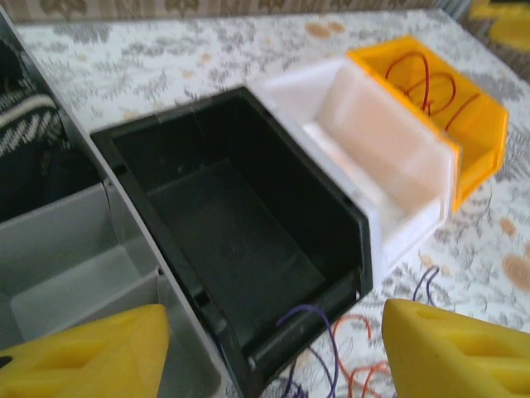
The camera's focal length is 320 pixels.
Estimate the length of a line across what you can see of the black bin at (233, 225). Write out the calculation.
Actual span ≈ 18.0 cm
Opposite edges: (186, 104), (321, 333)
Span in pixels = √((321 - 186)² + (333 - 104)²) = 266 px
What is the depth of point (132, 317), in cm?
8.1
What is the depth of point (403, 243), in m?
0.256
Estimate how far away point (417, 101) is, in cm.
38.7
